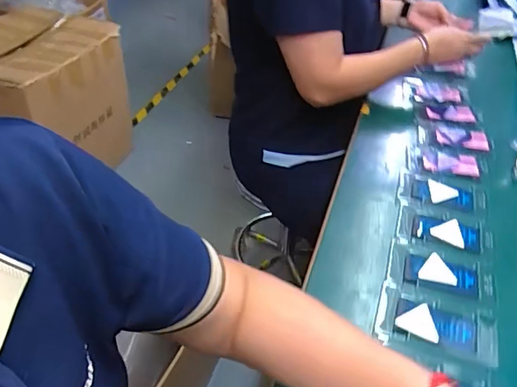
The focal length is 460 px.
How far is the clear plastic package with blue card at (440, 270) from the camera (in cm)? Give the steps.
Edges: (388, 260), (494, 282)
Physical span ≈ 13.4 cm
Span in pixels = √((494 − 388)² + (282 − 260)²) = 108 px
Depth = focal length × physical span ÷ span in pixels = 460 × 13.4 ÷ 108 = 57.1 cm
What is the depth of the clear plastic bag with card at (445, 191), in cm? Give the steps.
Edges: (398, 183), (485, 206)
Physical span ≈ 13.3 cm
Span in pixels = √((485 − 398)² + (206 − 183)²) = 90 px
Depth = focal length × physical span ÷ span in pixels = 460 × 13.3 ÷ 90 = 68.0 cm
